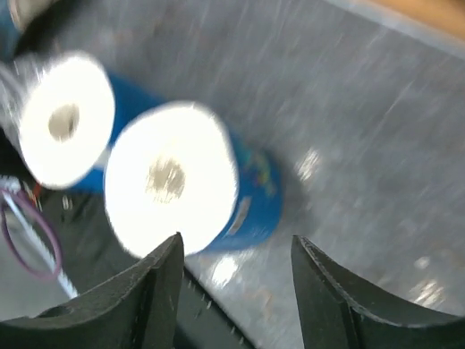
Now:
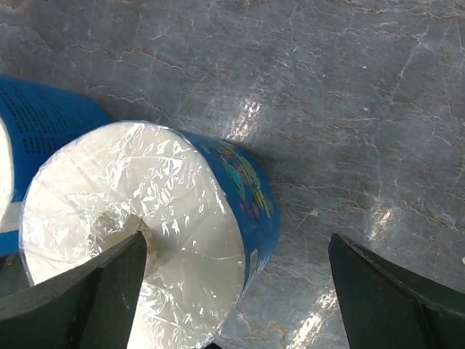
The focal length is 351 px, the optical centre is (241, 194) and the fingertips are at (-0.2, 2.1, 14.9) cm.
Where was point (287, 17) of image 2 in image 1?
[313, 64]
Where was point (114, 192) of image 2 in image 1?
[169, 147]
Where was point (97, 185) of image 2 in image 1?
[159, 141]
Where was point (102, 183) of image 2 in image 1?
[163, 140]
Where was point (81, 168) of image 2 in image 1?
[153, 129]
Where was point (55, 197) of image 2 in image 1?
[132, 146]
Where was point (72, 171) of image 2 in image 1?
[147, 130]
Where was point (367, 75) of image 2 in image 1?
[363, 111]
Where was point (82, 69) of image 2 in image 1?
[169, 80]
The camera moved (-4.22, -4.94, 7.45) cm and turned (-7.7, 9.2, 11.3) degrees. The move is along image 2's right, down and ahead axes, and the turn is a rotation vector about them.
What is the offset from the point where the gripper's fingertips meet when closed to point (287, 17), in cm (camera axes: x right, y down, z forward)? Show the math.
Match in image 1: (313, 64)
Lens distortion: small
Without the rotation = (313, 64) rotated by (7.7, -9.2, -11.3) degrees = (226, 3)
Shift in x = 226 - 287 = -61 px
Pixels from centre = 226 - 241 = -15 px
Depth = (focal length × move right - pixels from centre × move ahead) / shift = (351 × (-4.22) - (-15) × 7.45) / (-61) = (-1481.22 - (-111.75)) / (-61) = -1369.47 / (-61) = 22.5 cm
Right of the camera = (x - centre x) × depth / focal length = (287 - 241) × 22.5 / 351 = 2.9 cm
Down from the camera = (y - centre y) × depth / focal length = (17 - 194) × 22.5 / 351 = -11.3 cm
From the fingertips = (right, down, depth) - fingertips = (2.9, -11.3, 22.5) - (-0.2, 2.1, 14.9) = (3.1, -13.4, 7.6) cm
Between the fingers? no
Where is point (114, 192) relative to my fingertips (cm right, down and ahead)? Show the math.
Match in image 1: (169, 147)
Lens distortion: small
Without the rotation = (169, 147) rotated by (7.7, -9.2, -11.3) degrees = (92, 117)
Shift in y = 117 - 192 = -75 px
Pixels from centre = 117 - 194 = -77 px
Depth = (focal length × move down - pixels from centre × move ahead) / shift = (351 × (-4.94) - (-77) × 7.45) / (-75) = (-1733.94 - (-573.65)) / (-75) = -1160.29 / (-75) = 15.5 cm
Right of the camera = (x - centre x) × depth / focal length = (114 - 241) × 15.5 / 351 = -5.6 cm
Down from the camera = (y - centre y) × depth / focal length = (192 - 194) × 15.5 / 351 = -0.1 cm
From the fingertips = (right, down, depth) - fingertips = (-5.6, -0.1, 15.5) - (-0.2, 2.1, 14.9) = (-5.4, -2.2, 0.6) cm
Between the fingers? no
